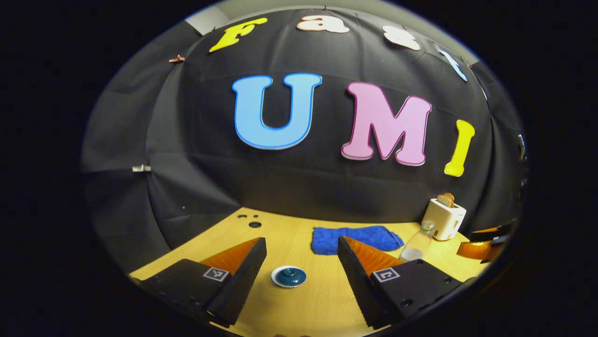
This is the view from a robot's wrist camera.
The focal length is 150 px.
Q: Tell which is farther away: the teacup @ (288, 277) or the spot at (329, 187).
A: spot at (329, 187)
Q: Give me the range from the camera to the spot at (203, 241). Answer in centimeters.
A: 38.6
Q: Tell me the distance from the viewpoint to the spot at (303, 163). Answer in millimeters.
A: 534
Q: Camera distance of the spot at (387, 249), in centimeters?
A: 38.5
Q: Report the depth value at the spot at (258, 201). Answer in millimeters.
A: 654
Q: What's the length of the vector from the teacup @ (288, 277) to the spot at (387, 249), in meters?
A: 0.359
